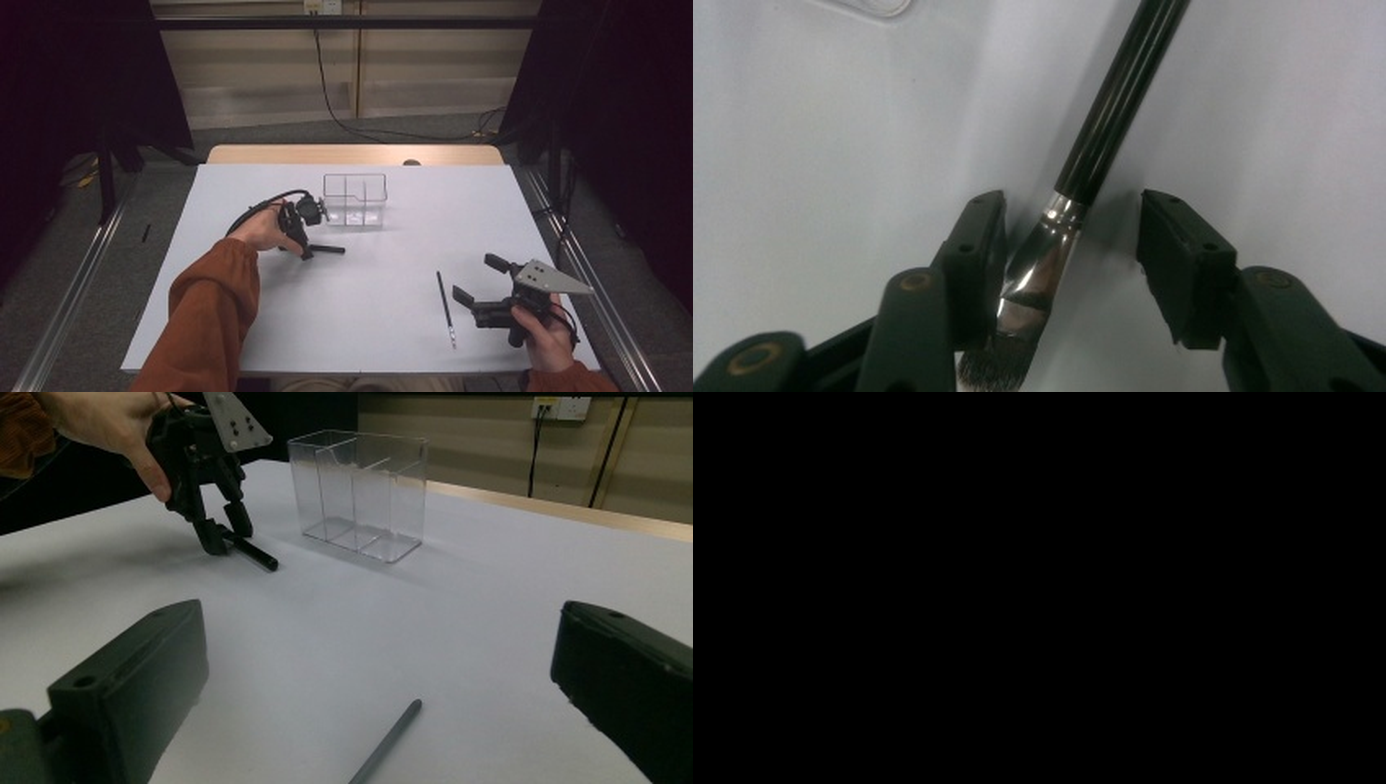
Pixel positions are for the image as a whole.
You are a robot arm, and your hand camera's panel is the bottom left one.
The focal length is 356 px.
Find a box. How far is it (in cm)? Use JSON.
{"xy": [360, 494], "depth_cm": 31.3}
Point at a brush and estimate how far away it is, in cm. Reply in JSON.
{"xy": [256, 556], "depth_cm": 34.8}
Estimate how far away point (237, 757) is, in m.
0.18
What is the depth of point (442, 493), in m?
0.54
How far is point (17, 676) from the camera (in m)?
0.24
